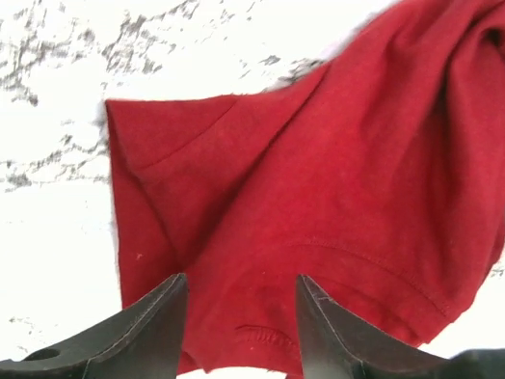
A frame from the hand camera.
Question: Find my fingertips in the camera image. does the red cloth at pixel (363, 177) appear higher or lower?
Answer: higher

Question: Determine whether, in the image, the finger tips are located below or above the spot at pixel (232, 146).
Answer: below

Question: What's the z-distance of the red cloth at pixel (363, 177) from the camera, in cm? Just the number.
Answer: 21.8

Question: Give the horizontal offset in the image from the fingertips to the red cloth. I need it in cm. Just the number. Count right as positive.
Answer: +6.9

